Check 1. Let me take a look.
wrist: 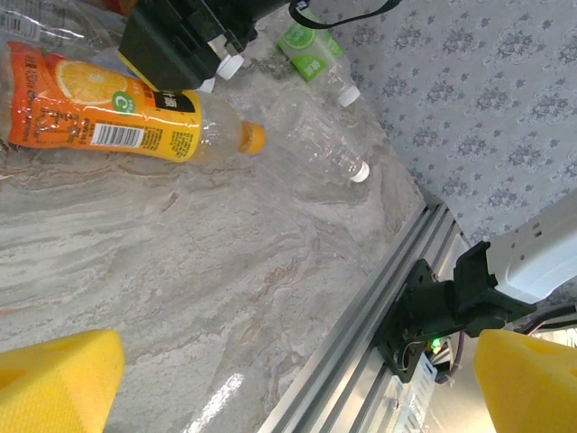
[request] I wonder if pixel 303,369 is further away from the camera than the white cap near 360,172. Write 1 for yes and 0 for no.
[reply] 0
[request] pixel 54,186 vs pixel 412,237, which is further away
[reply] That would be pixel 412,237.
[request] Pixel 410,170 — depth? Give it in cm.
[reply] I'd estimate 73.4 cm.
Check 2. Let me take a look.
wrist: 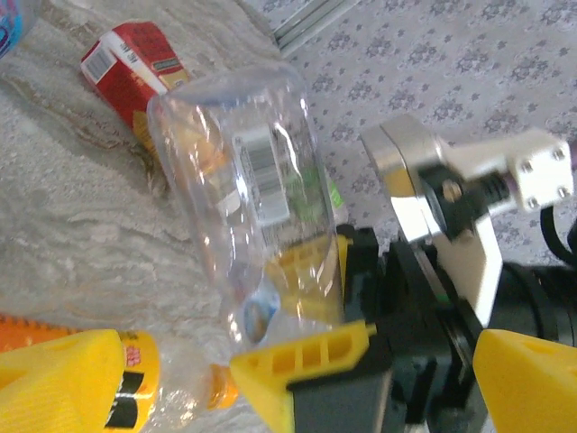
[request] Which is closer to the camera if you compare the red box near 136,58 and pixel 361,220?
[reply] The red box near 136,58 is closest.
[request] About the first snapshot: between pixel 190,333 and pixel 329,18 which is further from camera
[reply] Pixel 329,18 is deeper.
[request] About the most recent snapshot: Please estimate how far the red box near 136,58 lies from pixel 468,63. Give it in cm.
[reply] Roughly 54.9 cm in a straight line.
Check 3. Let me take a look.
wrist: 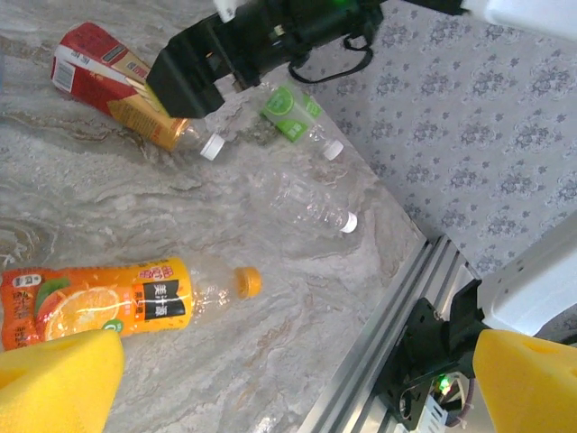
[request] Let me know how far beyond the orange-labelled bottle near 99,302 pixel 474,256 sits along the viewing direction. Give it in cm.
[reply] Roughly 46.8 cm farther from the camera.
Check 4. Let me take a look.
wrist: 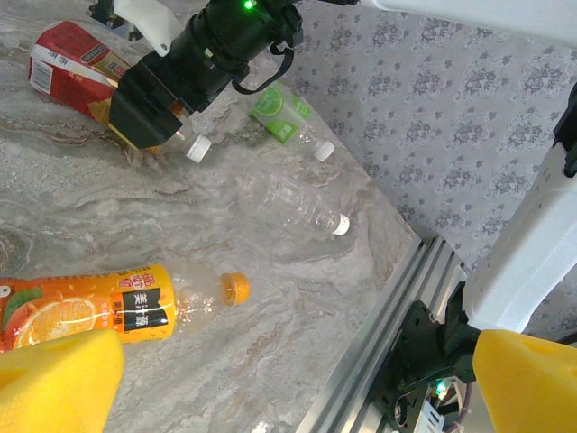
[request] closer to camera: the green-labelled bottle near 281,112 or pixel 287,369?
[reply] Closer: pixel 287,369
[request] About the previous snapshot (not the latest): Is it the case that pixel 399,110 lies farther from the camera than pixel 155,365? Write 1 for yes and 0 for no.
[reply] 1
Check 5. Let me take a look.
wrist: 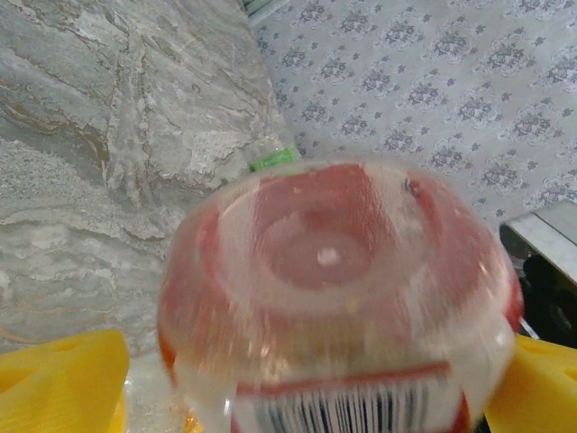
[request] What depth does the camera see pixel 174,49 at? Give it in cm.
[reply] Depth: 40.8 cm.
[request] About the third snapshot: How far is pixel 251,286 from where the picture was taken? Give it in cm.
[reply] 34.1 cm, roughly.
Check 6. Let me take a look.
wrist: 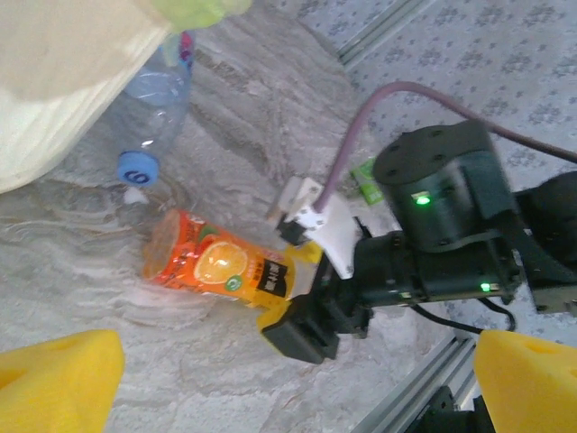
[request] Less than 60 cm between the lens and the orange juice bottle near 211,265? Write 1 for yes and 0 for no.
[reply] 1
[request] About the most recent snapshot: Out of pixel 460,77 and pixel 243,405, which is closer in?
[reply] Pixel 243,405, by the look of it.
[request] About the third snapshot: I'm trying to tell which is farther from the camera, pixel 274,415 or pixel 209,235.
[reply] That's pixel 209,235.
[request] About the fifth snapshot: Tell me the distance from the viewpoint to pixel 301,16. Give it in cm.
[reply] It's 67.7 cm away.
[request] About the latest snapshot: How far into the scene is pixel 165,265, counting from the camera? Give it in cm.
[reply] 26.2 cm or so.
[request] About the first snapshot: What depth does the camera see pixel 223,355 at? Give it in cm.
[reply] Depth: 28.6 cm.
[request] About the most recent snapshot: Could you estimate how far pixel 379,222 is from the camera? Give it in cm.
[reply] Somewhere near 64.1 cm.
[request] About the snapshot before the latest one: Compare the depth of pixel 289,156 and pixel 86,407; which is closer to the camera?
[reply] Pixel 86,407, it seems.
